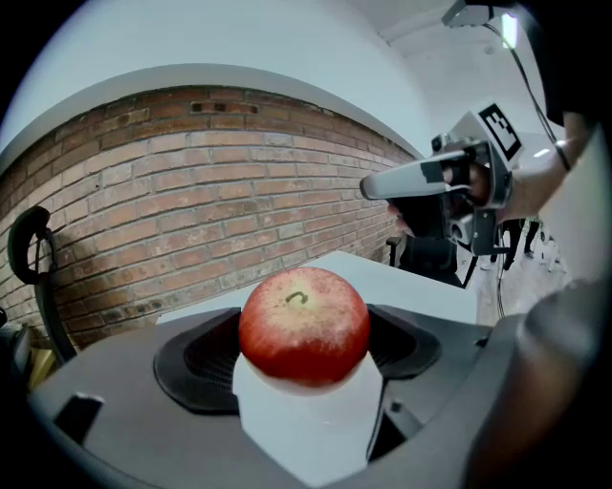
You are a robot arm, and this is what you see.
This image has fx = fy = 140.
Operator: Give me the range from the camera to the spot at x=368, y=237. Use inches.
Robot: roughly 35.1 inches
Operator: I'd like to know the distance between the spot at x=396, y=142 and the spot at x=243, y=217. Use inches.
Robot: roughly 48.0 inches
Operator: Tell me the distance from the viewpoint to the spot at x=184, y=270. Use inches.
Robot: roughly 13.9 inches
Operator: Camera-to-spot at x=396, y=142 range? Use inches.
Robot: roughly 34.6 inches
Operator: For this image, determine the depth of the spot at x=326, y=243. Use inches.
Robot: roughly 26.5 inches
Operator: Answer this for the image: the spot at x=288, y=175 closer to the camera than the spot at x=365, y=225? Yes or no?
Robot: yes
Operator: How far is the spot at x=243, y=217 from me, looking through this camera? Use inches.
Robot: roughly 17.3 inches
